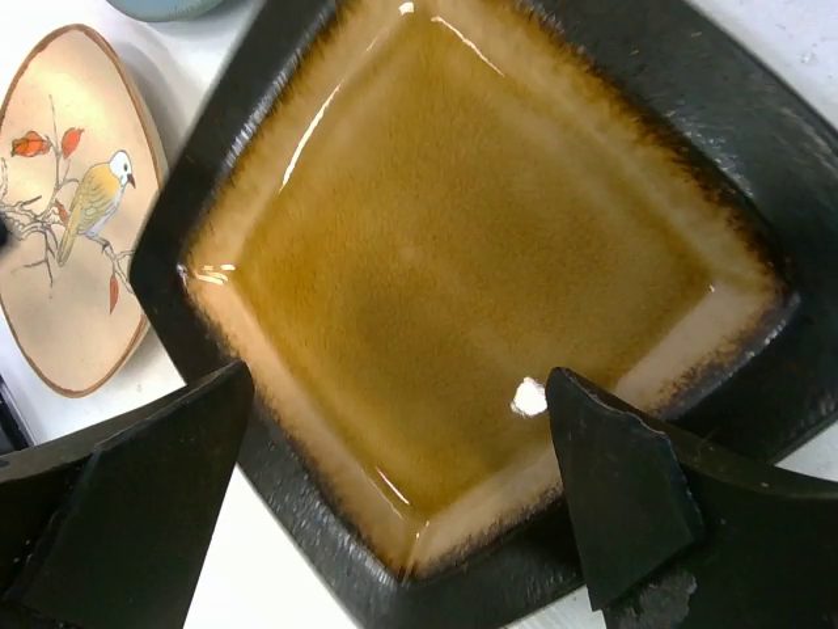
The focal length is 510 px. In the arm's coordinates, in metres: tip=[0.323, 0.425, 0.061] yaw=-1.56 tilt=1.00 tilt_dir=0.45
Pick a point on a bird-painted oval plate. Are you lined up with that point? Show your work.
Bird-painted oval plate: at (72, 211)
Spot straight below the gripper: (449, 370)
Gap right in the image: about -0.258 m
Gap up in the image: about 0.079 m
Image right, in the arm's axes = (cos(yaw), sin(yaw)) = (cos(-1.56), sin(-1.56)) = (0.011, -1.000)
Image up, in the arm's axes = (-sin(yaw), cos(yaw)) = (1.000, 0.011)
Move = gap right * image right + gap up * image up = -0.258 * (0.011, -1.000) + 0.079 * (1.000, 0.011) = (0.076, 0.259) m
New position = tip + move = (0.323, 0.425) + (0.076, 0.259) = (0.399, 0.684) m
Distance to move = sqrt(0.076^2 + 0.259^2) = 0.270 m
Lined up (within 0.02 m)? 0.270 >= 0.02, so no
